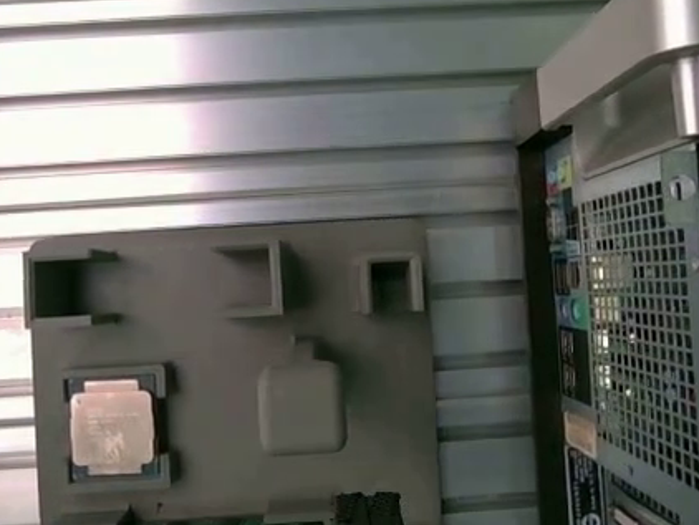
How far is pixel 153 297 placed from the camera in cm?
35.6

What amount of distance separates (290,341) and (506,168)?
15.5cm

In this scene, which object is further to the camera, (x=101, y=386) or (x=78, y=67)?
(x=78, y=67)

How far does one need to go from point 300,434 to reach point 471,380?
0.172 meters

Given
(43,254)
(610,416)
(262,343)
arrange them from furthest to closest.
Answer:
1. (262,343)
2. (43,254)
3. (610,416)

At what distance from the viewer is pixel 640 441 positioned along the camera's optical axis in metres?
0.270

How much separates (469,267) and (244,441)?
0.515 feet

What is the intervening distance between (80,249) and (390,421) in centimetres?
18.6

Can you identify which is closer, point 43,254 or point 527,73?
point 43,254

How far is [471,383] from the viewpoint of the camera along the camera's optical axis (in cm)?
36.9

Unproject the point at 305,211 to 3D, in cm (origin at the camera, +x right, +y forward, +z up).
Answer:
(-2.5, 36.7, 2.9)

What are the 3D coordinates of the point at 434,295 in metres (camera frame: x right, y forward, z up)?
(0.047, 0.369, -0.018)

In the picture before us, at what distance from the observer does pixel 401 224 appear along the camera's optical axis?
1.200ft

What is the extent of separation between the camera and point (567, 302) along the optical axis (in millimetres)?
340

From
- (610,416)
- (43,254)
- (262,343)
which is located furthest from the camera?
(262,343)

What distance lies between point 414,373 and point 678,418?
14.8 centimetres

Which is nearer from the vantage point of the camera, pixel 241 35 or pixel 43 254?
pixel 43 254

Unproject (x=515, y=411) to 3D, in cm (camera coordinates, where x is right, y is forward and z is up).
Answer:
(9.3, 37.0, -8.3)

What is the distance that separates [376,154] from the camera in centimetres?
37.0

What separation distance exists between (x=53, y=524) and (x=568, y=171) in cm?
31.9

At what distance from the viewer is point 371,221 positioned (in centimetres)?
36.4

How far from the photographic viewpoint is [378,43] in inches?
14.61

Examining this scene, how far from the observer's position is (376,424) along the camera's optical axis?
360 millimetres
